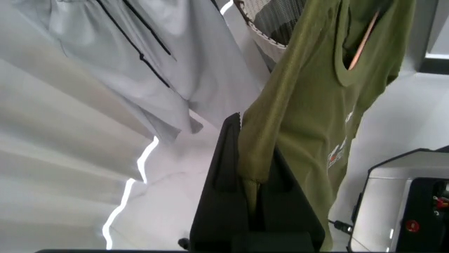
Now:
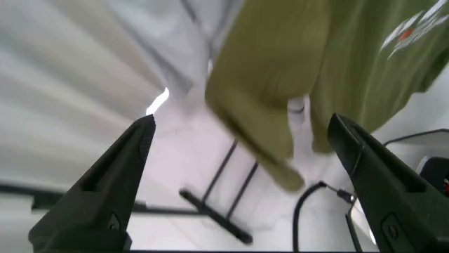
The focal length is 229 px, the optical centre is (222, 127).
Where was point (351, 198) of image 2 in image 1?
[349, 229]
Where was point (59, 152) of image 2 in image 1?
[50, 218]
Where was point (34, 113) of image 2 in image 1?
[23, 182]
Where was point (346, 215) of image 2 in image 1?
[348, 248]
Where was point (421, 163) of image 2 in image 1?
[407, 185]
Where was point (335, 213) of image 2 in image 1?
[338, 243]
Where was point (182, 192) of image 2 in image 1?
[181, 242]
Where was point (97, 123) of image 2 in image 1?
[88, 181]
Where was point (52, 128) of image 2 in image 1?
[41, 194]
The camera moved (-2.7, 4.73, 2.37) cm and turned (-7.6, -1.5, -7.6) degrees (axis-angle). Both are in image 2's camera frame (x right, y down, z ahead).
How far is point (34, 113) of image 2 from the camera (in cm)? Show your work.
Match in image 1: (23, 182)
Lens distortion: small
Corrected for the turn = (23, 182) rotated by (7.6, 1.5, 7.6) degrees = (33, 125)
Parallax in y = 125 − 113 = 12 px
Pixels from centre = 125 − 127 = -2 px
Depth = (focal length × move down − pixels from centre × move ahead) / parallax = (229 × 4.73 − (-2) × 2.37) / 12 = (1083.17 − (-4.74)) / 12 = 1087.91 / 12 = 90.7 cm
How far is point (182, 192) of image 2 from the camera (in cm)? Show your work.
Match in image 1: (181, 242)
Lens distortion: small
Corrected for the turn = (181, 242) rotated by (7.6, 1.5, 7.6) degrees = (177, 200)
Parallax in y = 200 − 192 = 8 px, too small to triangulate
Depth ≈ 108.8 cm
